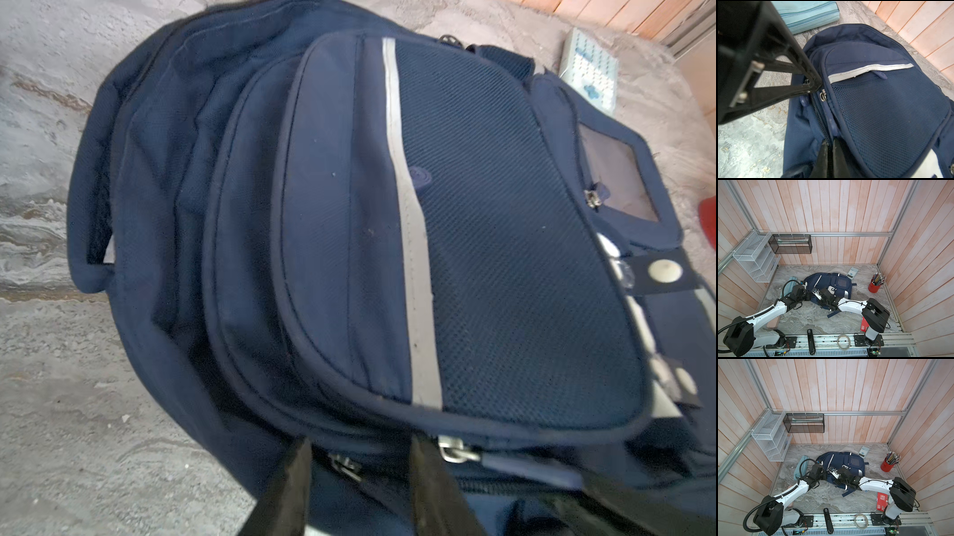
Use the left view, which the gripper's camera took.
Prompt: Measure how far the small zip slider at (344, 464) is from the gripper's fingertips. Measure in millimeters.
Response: My estimate: 8 millimeters.

